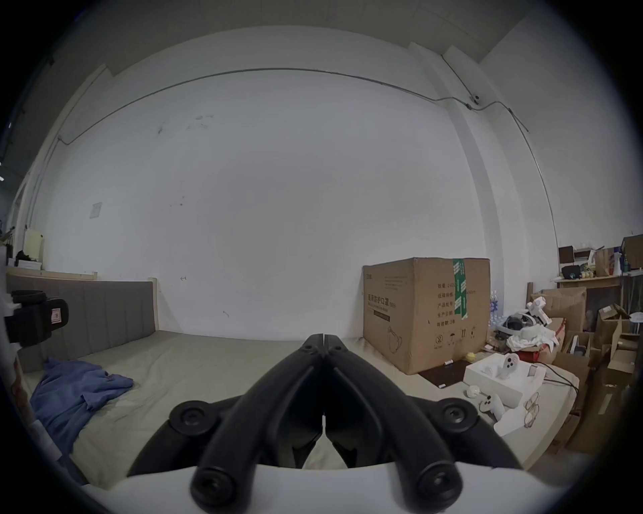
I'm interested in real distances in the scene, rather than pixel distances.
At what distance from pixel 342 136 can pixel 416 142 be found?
31.62 inches

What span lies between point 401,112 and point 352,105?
0.58 m

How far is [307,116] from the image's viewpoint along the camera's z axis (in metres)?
1.38

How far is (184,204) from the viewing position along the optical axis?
115.8cm

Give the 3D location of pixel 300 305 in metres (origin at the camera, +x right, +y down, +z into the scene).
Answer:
(-0.137, 0.313, 1.214)

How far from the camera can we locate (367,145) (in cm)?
142.8

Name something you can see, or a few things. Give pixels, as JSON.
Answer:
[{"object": "white box", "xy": [501, 376]}, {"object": "shirt", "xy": [73, 393]}, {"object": "controller", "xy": [492, 405]}]

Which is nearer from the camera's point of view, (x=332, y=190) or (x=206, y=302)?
(x=206, y=302)

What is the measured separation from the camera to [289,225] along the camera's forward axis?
4.135ft

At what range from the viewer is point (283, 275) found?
1.22 m

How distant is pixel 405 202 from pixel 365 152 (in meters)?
0.54

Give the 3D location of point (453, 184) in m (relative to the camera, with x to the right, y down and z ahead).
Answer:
(1.359, -0.743, 1.553)

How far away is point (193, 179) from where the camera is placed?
118.6 cm

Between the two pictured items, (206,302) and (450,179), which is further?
(450,179)

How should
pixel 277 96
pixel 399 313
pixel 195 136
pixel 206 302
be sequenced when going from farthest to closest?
pixel 277 96
pixel 195 136
pixel 206 302
pixel 399 313

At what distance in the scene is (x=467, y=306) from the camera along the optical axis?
0.70 meters

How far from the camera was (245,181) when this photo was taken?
1247mm

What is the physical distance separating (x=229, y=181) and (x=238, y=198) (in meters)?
0.17
